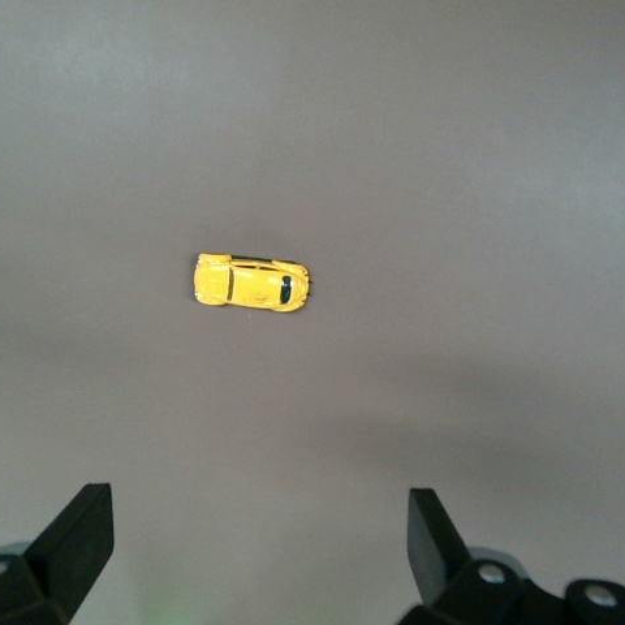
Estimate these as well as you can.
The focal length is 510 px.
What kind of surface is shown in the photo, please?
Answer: A plain, smooth grey surface
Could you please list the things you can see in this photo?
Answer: A yellow toy car and black gripper fingers
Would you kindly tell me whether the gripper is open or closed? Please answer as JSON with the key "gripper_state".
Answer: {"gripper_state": "open"}
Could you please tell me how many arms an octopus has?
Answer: An octopus has eight arms.
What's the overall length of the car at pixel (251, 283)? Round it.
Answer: approx. 4 inches
